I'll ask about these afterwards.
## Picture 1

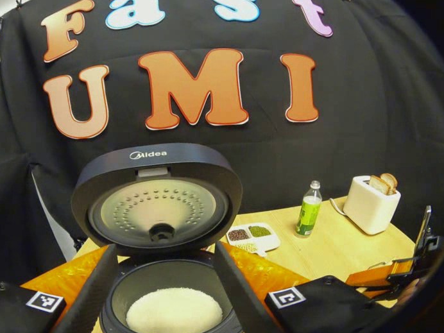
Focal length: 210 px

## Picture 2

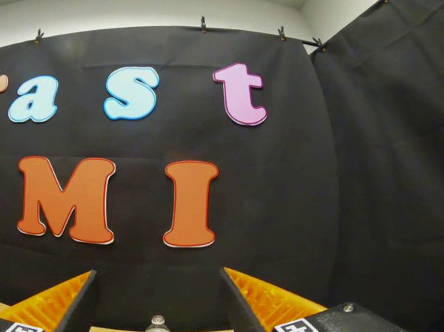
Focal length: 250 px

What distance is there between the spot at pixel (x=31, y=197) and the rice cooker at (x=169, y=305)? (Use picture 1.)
~93.7cm
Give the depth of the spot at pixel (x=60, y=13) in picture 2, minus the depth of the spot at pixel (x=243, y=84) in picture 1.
75.4cm
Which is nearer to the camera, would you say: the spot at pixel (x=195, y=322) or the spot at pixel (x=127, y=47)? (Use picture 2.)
the spot at pixel (x=195, y=322)
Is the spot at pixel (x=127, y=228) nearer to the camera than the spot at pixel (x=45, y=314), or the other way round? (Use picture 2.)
the spot at pixel (x=45, y=314)
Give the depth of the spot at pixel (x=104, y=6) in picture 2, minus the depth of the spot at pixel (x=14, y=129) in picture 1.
100.5cm
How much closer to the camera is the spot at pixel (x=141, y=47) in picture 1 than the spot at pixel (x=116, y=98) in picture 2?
11.7cm
